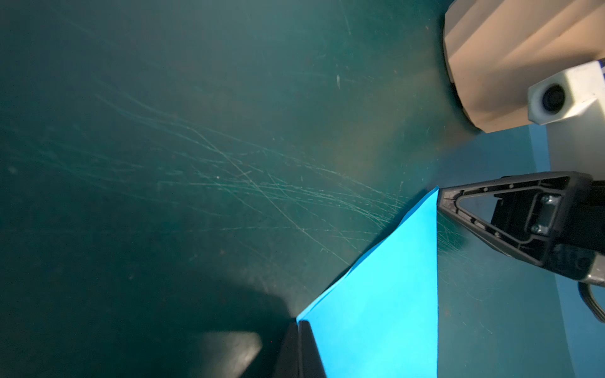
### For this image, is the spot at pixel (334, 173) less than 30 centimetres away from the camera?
yes

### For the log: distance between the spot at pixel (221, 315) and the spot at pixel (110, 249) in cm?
4.4

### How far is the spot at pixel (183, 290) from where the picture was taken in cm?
7.8

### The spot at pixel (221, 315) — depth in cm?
8.4

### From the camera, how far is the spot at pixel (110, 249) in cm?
6.9

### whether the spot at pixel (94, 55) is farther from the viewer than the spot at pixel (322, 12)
no

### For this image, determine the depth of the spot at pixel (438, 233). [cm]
17.6

